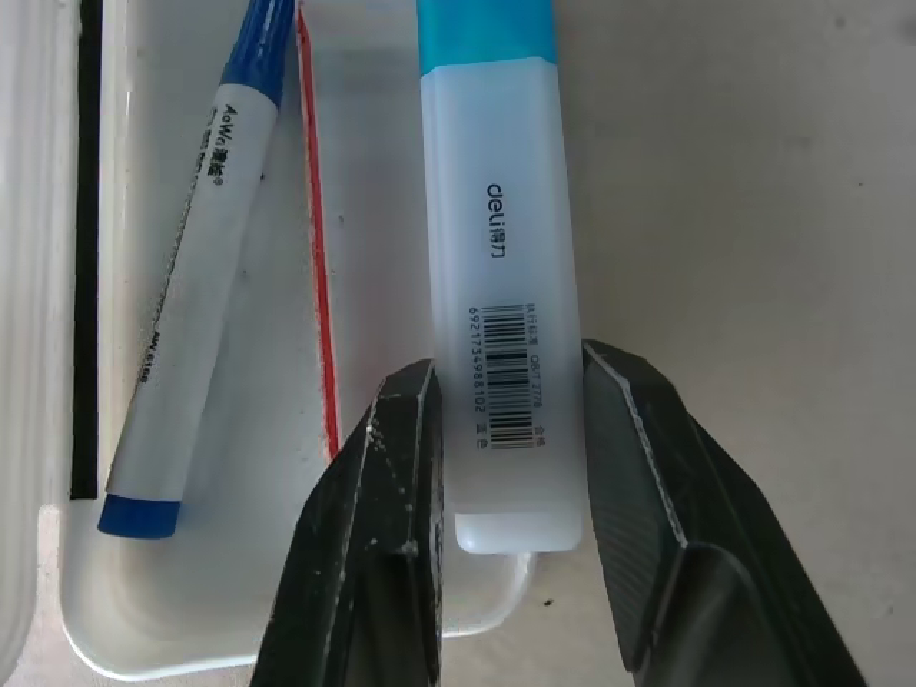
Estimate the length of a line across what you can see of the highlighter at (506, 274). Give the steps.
Real size: about 2.5 cm
Edges: (431, 279), (574, 270)
Size in the image = sqrt((574 - 431)^2 + (279 - 270)^2) = 143 px
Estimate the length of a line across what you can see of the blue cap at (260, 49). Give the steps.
Real size: about 1.1 cm
Edges: (235, 45), (283, 53)
Size in the image = sqrt((283 - 235)^2 + (53 - 45)^2) = 49 px
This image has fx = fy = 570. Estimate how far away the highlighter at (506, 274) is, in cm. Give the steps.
Distance from the camera = focal length * real size / size in the image = 570 * 2.5 / 143 = 10.0 cm
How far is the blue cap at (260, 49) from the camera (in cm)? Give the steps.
Distance from the camera = focal length * real size / size in the image = 570 * 1.1 / 49 = 12.8 cm
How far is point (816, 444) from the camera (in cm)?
12.4
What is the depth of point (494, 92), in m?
0.094
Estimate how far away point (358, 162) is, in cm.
12.5
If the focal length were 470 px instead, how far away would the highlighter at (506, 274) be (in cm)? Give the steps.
Distance from the camera = focal length * real size / size in the image = 470 * 2.5 / 143 = 8.2 cm
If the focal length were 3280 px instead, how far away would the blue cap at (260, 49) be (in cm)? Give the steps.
Distance from the camera = focal length * real size / size in the image = 3280 * 1.1 / 49 = 73.6 cm
